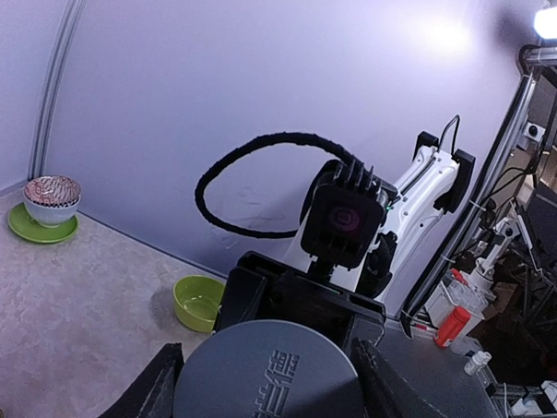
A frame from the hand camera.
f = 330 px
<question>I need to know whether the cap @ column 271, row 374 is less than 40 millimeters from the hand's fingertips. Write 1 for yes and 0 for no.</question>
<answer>1</answer>
